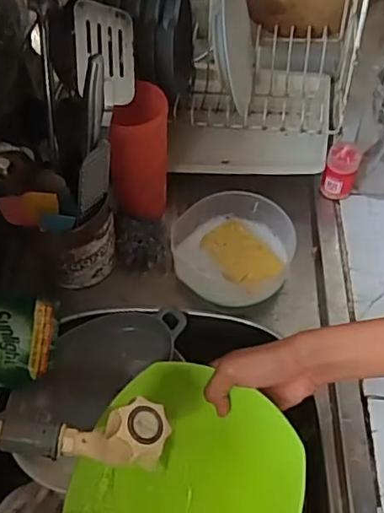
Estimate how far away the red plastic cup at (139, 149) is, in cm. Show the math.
Edge pixels: (139, 79), (137, 216)
Physical size: about 17.9 cm
Size in pixels = sqrt((139 - 137)^2 + (216 - 79)^2) = 137 px
Focal length: about 560 px
Depth = focal length * physical size / size in pixels = 560 * 17.9 / 137 = 73.2 cm
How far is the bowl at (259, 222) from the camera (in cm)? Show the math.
Edge pixels: (170, 247), (297, 247)
Physical size: about 16.1 cm
Size in pixels = 297 - 170 = 127 px
Depth = focal length * physical size / size in pixels = 560 * 16.1 / 127 = 71.0 cm
